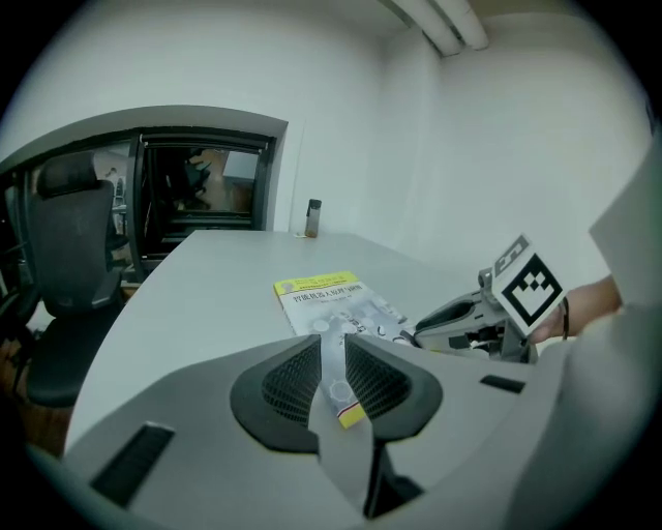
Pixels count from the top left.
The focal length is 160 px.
Please tell me the depth of pixel (276, 157) as seen from the camera.
=> 81 cm
What is the distance between the camera and pixel (332, 201)?
=> 96 cm
Camera-to-pixel (254, 136) range?
=> 78 cm
Which one is farther, camera-wise: pixel (433, 230) or pixel (266, 184)?
=> pixel (266, 184)
